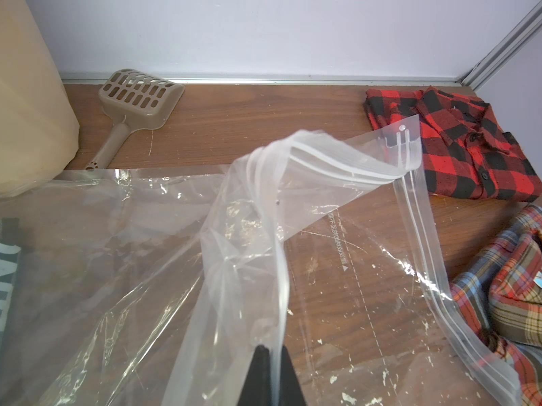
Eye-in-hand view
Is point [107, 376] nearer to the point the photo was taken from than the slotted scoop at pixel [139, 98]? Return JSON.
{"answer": true}
